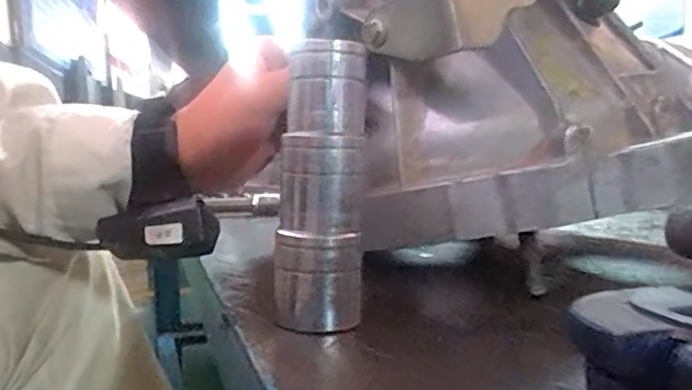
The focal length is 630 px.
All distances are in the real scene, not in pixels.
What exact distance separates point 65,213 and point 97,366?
0.149 meters

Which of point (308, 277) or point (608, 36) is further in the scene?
point (608, 36)

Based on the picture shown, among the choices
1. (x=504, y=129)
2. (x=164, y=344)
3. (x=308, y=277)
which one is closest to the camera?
(x=308, y=277)

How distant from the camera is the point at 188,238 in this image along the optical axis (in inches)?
15.08

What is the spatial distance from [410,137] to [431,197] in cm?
4.2

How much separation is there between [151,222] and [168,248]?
0.064 feet

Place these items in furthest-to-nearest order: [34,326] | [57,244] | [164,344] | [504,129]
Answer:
[164,344] > [34,326] > [57,244] > [504,129]

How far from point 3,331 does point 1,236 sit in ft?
0.263

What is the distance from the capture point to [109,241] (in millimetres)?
392

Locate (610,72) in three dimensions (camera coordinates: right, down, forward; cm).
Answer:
(15.6, -7.2, 37.0)

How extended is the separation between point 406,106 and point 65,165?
0.207 metres

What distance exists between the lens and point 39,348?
17.46 inches

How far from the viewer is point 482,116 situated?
0.364 meters

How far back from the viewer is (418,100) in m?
0.382

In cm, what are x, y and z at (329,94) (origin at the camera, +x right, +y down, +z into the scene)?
(-0.7, -4.4, 27.5)

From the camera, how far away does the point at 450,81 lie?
0.381 metres

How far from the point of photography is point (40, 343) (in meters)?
0.444

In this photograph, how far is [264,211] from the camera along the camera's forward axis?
0.665 metres

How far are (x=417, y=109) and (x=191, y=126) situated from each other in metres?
0.141

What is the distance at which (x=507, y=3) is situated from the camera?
0.359 metres

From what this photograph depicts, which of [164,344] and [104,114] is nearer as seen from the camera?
[104,114]

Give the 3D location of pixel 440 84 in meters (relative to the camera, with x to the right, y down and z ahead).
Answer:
(0.058, -0.067, 0.382)

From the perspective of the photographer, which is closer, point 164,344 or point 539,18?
point 539,18
